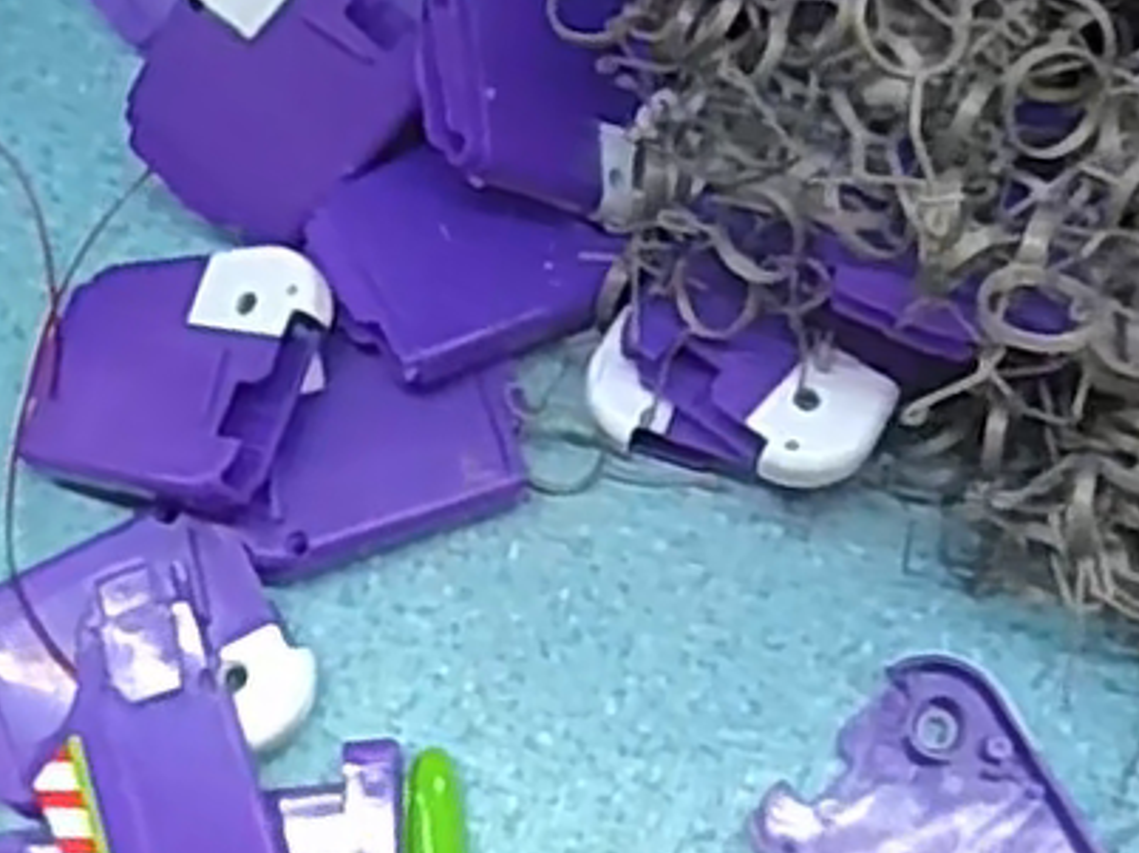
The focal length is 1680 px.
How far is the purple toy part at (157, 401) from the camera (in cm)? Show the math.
Edges: (33, 383), (309, 383)
True size ~ 5.5 cm
Size in pixels = 309 - 33 = 276 px
Depth = focal length * true size / size in pixels = 1680 * 5.5 / 276 = 33.5 cm
